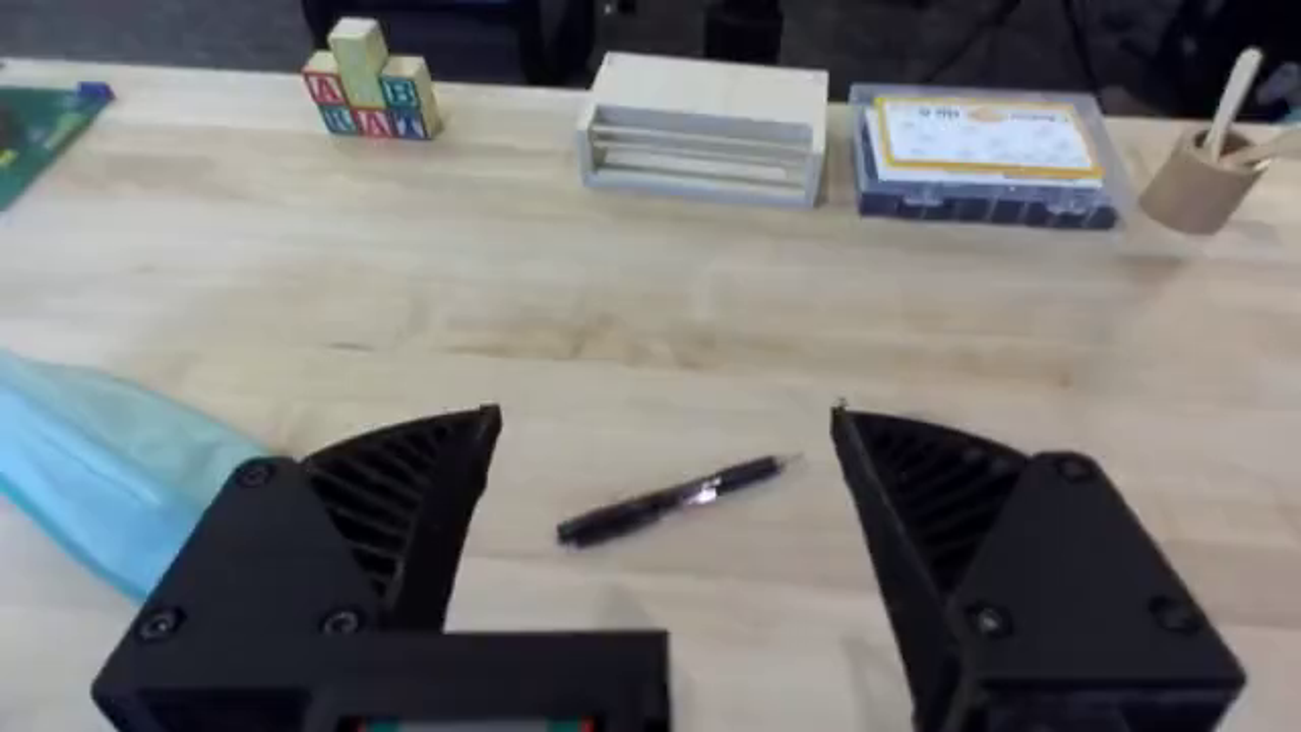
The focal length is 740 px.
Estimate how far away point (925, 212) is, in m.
0.557
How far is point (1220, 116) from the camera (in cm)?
53.4
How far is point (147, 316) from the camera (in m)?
0.504
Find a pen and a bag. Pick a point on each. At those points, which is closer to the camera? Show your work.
Pen: pixel (671, 499), depth ~ 41.0 cm
Bag: pixel (112, 468), depth ~ 32.7 cm
Comparison: 32.7 < 41.0
Closer to the camera: bag
